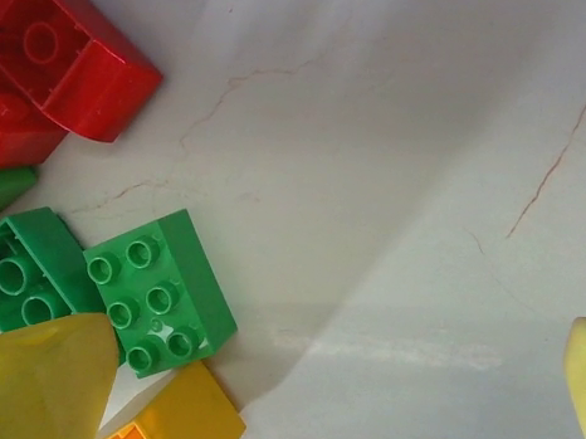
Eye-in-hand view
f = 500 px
(1) Suppose a straight sweep across the picture passes the green brick at pixel (25, 276) and then the green lego at pixel (170, 317). Does it end on the right or left side? Answer in JSON.
Solution: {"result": "right"}
(2) Which way should the wrist camera pan, left or right, to bring the green brick at pixel (25, 276) to the middle of the image? Answer in JSON.
Solution: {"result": "left"}
(3) Which way, left or right, would I slide the gripper in a photo edit to move it toward the green lego at pixel (170, 317)? Answer in JSON.
Solution: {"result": "left"}
